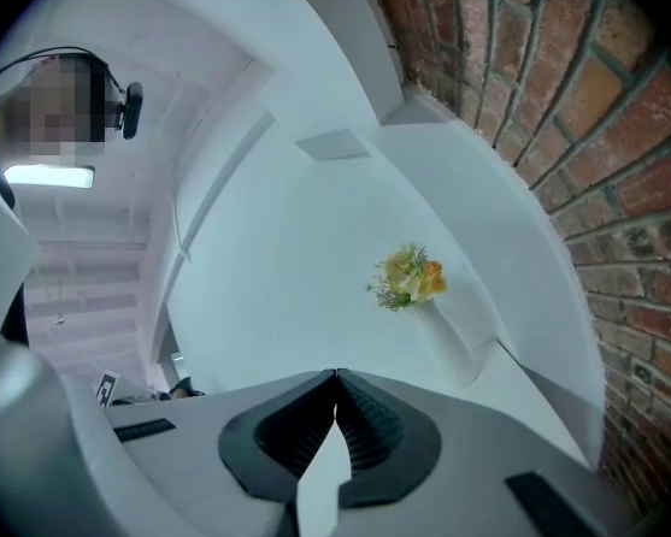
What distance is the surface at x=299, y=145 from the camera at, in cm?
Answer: 57.4 cm, roughly.
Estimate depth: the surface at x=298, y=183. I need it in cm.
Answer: Maybe 73.3 cm.
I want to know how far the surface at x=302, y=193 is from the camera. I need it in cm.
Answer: I'd estimate 71.8 cm.
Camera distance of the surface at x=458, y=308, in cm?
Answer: Roughly 45.5 cm.
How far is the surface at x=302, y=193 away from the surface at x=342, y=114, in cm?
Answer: 33.6 cm or so.
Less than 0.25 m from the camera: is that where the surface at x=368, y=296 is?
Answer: no
